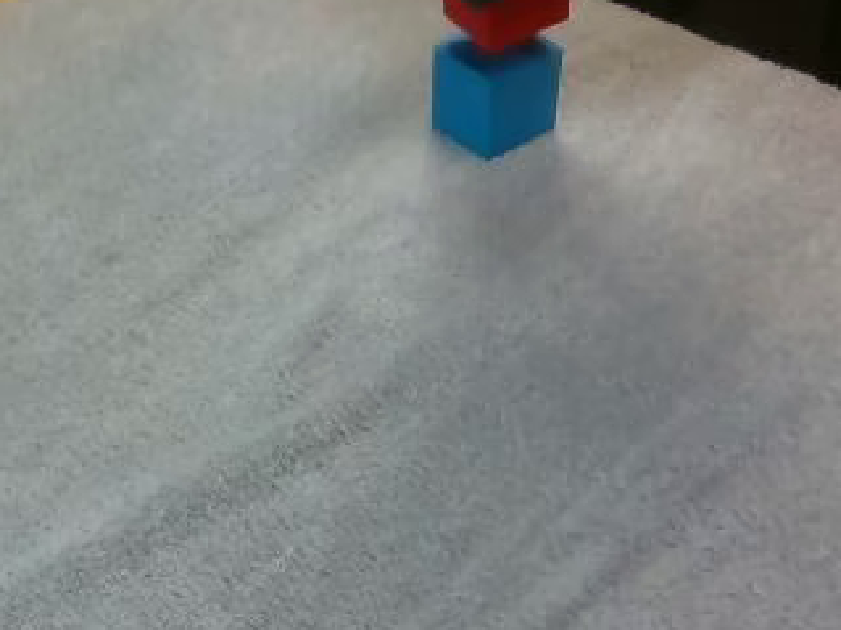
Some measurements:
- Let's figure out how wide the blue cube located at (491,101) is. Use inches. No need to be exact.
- 2 in
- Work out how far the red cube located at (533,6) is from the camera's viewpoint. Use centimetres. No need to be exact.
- 66 cm
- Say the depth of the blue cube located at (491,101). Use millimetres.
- 685 mm
